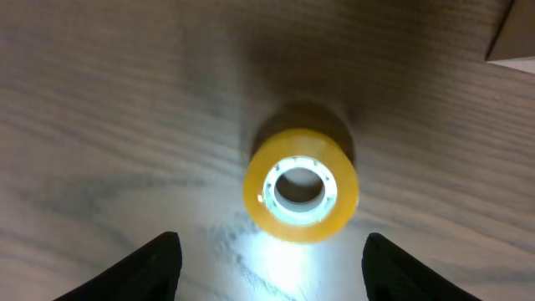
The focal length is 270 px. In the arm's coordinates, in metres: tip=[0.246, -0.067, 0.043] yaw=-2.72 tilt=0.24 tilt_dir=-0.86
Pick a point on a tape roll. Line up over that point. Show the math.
Tape roll: pixel (299, 221)
Spot straight below the gripper: (273, 201)
Error right in the picture ≈ 0.013 m
Error up in the picture ≈ -0.010 m
Picture right, in the arm's axes = (cos(yaw), sin(yaw)) = (cos(-2.72), sin(-2.72)) = (-0.912, -0.409)
Picture up, in the arm's axes = (-sin(yaw), cos(yaw)) = (0.409, -0.912)
Move = error right * picture right + error up * picture up = 0.013 * (-0.912, -0.409) + (-0.010) * (0.409, -0.912) = (-0.016, 0.004) m
New position = tip + move = (0.246, -0.067) + (-0.016, 0.004) = (0.230, -0.063) m
Distance to move = sqrt((-0.016)^2 + 0.004^2) = 0.016 m
Lined up already (within 0.02 m)? 0.016 < 0.02, so yes
